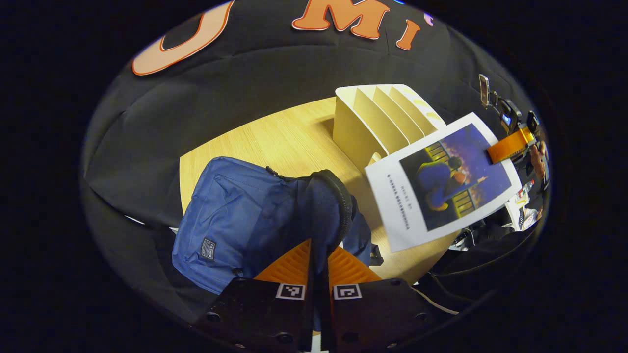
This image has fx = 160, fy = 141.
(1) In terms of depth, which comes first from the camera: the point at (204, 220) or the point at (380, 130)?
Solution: the point at (204, 220)
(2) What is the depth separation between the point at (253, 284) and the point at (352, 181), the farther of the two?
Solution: about 37.8 cm
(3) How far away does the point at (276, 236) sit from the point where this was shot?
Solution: about 28.3 cm
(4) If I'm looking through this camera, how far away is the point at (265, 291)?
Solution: about 6.0 cm
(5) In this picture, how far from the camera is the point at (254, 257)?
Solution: about 25.1 cm
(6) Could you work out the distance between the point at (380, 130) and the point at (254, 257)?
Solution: about 47.1 cm
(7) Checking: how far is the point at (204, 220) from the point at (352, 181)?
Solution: about 40.2 cm
